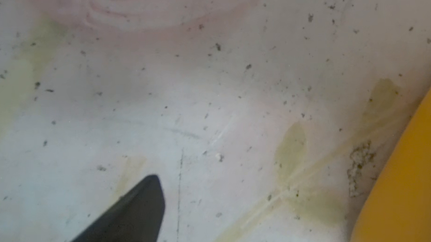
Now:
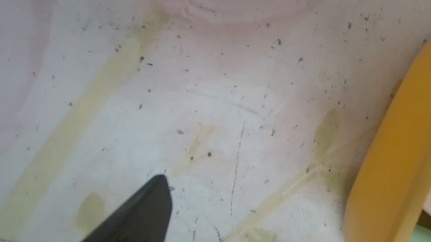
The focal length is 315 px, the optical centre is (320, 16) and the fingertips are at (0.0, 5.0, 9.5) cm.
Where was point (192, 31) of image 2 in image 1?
[100, 44]
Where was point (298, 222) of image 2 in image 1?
out of view
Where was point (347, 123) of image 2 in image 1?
[315, 138]
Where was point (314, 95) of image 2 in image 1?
[271, 108]
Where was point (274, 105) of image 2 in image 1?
[219, 126]
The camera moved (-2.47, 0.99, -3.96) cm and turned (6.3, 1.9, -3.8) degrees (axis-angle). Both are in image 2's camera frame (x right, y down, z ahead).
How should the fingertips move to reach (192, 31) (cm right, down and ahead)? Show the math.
In image 1: (100, 44)
Lens distortion: small
With the camera's turn undone = (100, 44) rotated by (-6.3, -1.9, 3.8) degrees = (78, 65)
Shift in x = 78 - 192 = -114 px
Pixels from centre = 78 - 320 = -242 px
Depth = (focal length × move right - pixels from centre × move ahead) / shift = (315 × (-2.47) - (-242) × (-3.96)) / (-114) = (-778.05 - 958.32) / (-114) = -1736.37 / (-114) = 15.2 cm
Right of the camera = (x - centre x) × depth / focal length = (192 - 320) × 15.2 / 315 = -6.2 cm
Down from the camera = (y - centre y) × depth / focal length = (31 - 16) × 15.2 / 315 = 0.7 cm
From the fingertips = (right, down, depth) - fingertips = (-6.2, 0.7, 15.2) - (0.0, 5.0, 9.5) = (-6.2, -4.3, 5.7) cm
Between the fingers? no
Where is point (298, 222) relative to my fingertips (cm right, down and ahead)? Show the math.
In image 1: out of view, so can't triangulate
Depth by eye ≈ 16.4 cm
Right of the camera ≈ -1.1 cm
Down from the camera ≈ 10.1 cm
From the fingertips = (right, down, depth) - fingertips = (-1.1, 10.1, 16.4) - (0.0, 5.0, 9.5) = (-1.1, 5.1, 6.9) cm
Between the fingers? no
